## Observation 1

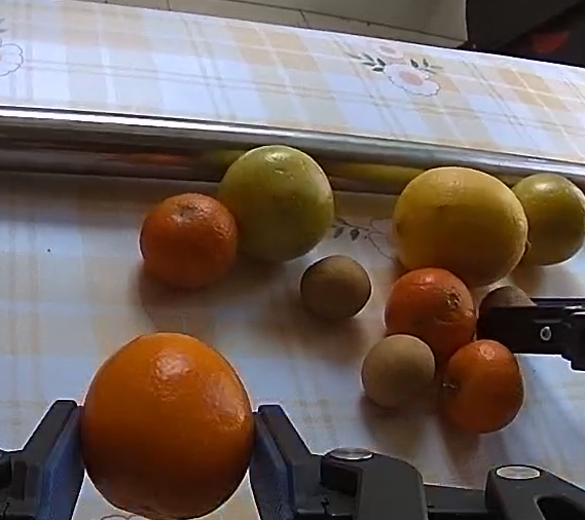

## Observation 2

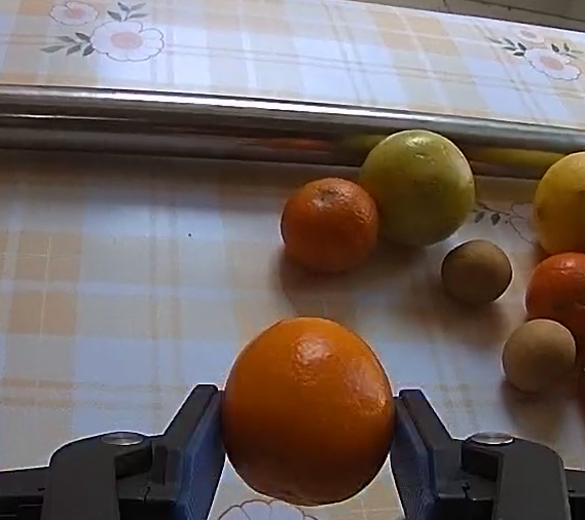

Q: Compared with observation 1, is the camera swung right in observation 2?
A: No
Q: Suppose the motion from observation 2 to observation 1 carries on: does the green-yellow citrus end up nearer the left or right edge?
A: Left
